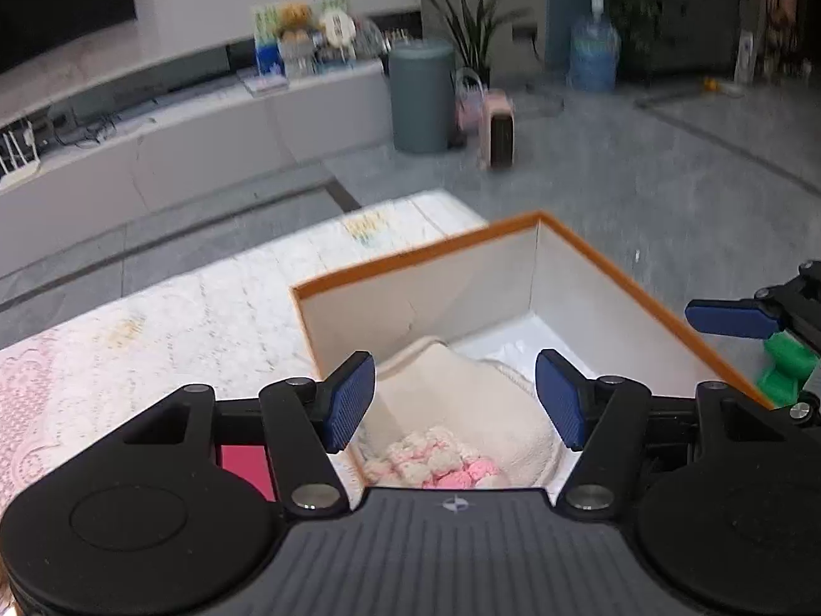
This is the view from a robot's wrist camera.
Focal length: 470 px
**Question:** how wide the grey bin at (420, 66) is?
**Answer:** 230 millimeters

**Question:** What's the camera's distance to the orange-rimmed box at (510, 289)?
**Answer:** 415 millimeters

